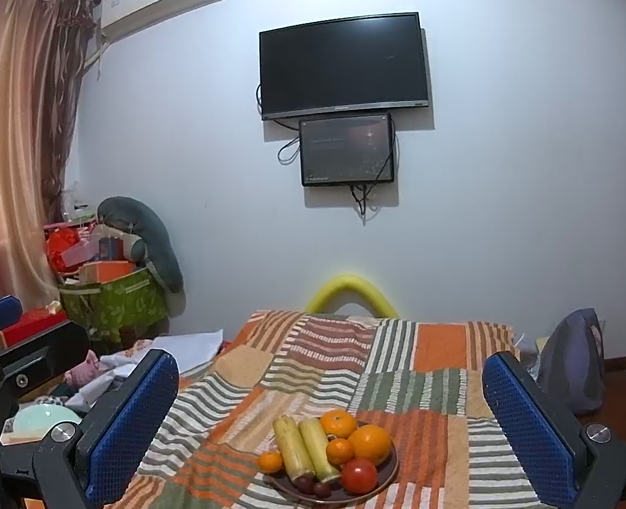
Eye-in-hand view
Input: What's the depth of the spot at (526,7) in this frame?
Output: 1.16 m.
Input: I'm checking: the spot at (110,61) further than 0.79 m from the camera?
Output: Yes.
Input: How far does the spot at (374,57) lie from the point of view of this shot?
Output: 1.34 m.
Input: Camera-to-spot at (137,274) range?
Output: 1.69 m.
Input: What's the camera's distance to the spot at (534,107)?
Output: 1.26 m.
